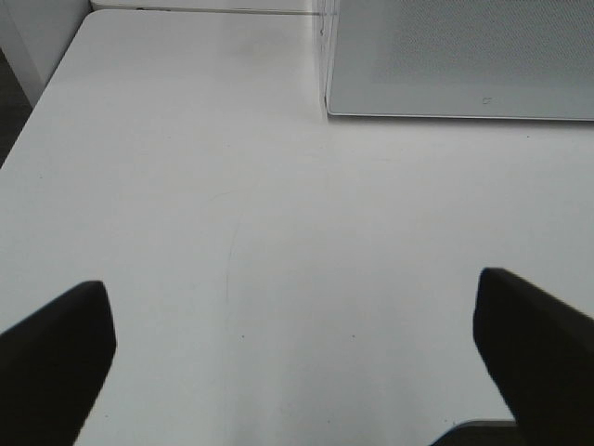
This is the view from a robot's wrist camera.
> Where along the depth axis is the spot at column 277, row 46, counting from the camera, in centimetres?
63.5 centimetres
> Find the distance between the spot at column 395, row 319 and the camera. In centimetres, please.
37.9 centimetres
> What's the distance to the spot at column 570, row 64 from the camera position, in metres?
0.474 metres
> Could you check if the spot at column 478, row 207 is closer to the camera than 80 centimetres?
yes
